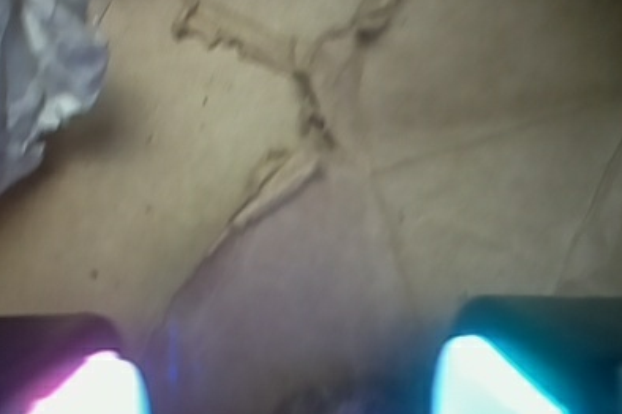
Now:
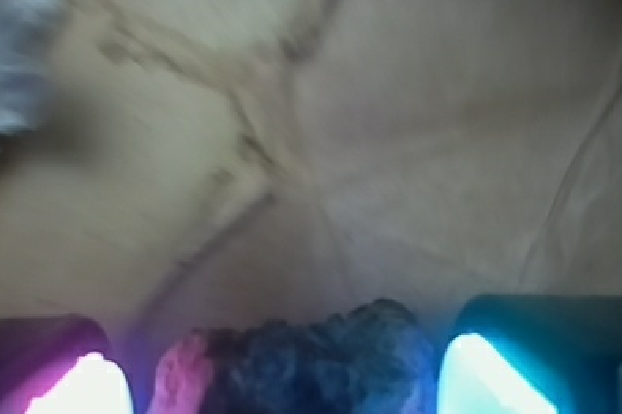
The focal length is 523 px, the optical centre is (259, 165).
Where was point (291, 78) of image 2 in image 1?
[360, 61]
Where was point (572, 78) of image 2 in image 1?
[614, 77]
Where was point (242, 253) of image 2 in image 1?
[301, 229]
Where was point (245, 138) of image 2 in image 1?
[309, 118]
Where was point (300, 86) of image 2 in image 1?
[367, 69]
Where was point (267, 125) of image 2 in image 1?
[334, 106]
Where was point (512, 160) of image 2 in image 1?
[558, 151]
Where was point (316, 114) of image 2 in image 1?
[380, 98]
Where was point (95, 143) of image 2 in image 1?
[166, 117]
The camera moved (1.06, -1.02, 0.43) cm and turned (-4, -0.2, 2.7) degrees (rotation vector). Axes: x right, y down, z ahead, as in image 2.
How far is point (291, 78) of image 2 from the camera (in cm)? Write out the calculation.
In image 1: (360, 61)
Lens distortion: small
Corrected for the turn = (360, 61) rotated by (4, 0.2, -2.7) degrees = (358, 18)
Disparity in x = 358 - 291 = 67 px
Pixels from centre = 358 - 259 = 99 px
Depth = (focal length · move right - pixels from centre · move ahead) / disparity = (523 · 1.06 - 99 · 0.43) / 67 = (554.38 - 42.57) / 67 = 511.81 / 67 = 7.6 cm
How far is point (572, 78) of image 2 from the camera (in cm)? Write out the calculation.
In image 1: (614, 77)
Lens distortion: too large to triangulate
Depth by eye ≈ 8.1 cm
